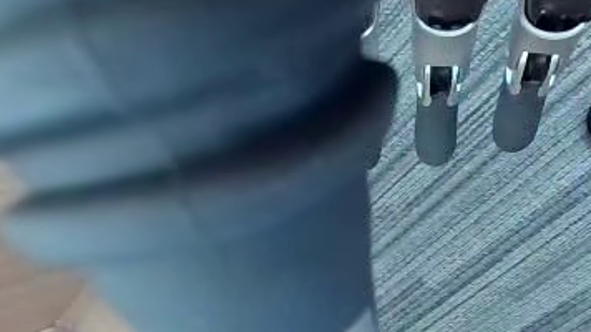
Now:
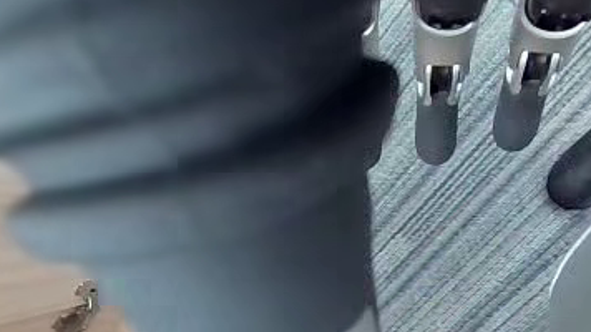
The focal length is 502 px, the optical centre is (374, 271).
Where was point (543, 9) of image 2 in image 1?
on the gripper
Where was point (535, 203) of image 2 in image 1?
[571, 137]
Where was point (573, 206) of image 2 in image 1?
out of view
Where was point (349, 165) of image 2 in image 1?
on the gripper
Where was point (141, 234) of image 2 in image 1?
on the gripper
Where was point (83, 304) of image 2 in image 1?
hidden
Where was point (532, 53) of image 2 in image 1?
on the gripper
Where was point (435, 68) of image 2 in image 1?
on the gripper
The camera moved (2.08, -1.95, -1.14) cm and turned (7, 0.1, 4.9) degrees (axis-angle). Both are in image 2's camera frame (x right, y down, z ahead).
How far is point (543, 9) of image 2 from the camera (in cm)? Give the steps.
Same point in image 1: it moves with the camera, so can't triangulate
Depth ≈ 12.1 cm
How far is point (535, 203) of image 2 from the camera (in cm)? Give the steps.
Same point in image 1: (571, 137)
Lens distortion: small
With the camera's turn undone = (571, 137) rotated by (-7, -0.1, -4.9) degrees = (556, 185)
Disparity in x = 556 - 535 = 21 px
Pixels from centre = 556 - 374 = 182 px
Depth = (focal length * move right - pixels from centre * move ahead) / disparity = (502 * 2.08 - 182 * (-1.14)) / 21 = (1044.16 - (-207.48)) / 21 = 1251.64 / 21 = 59.6 cm
